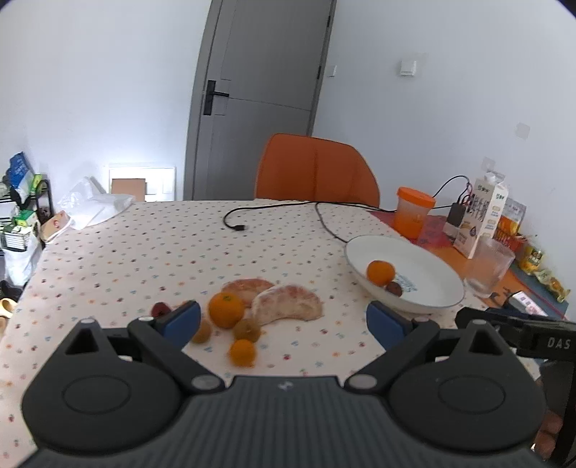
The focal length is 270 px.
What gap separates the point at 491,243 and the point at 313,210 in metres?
0.43

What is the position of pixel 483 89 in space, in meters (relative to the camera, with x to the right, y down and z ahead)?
(0.770, -0.587, 0.700)

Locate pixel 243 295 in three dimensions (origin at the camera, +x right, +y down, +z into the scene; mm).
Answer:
(-49, 64, 304)

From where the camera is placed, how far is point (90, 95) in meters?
1.16

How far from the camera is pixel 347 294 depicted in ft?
1.20

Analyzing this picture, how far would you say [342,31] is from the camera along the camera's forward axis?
141.5cm

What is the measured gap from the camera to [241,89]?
1.55 metres

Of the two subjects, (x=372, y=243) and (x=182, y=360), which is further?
(x=372, y=243)

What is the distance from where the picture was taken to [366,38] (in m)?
1.23

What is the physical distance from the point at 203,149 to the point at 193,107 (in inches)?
11.57

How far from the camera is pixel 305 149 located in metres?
0.90

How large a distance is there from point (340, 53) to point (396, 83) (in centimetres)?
63.3

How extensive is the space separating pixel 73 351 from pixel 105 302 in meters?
0.24

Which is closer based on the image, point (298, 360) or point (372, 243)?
point (298, 360)

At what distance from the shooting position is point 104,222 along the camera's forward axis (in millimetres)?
417

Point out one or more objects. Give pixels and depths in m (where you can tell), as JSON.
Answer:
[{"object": "milk carton", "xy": [482, 216], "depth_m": 0.528}, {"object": "orange-lidded cup", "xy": [413, 212], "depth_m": 0.594}, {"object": "black cable", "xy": [273, 206]}, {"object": "orange chair", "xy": [316, 169], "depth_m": 0.935}, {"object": "clear glass", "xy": [490, 266]}, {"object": "white plate", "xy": [429, 274], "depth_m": 0.422}]

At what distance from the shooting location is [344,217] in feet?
2.14
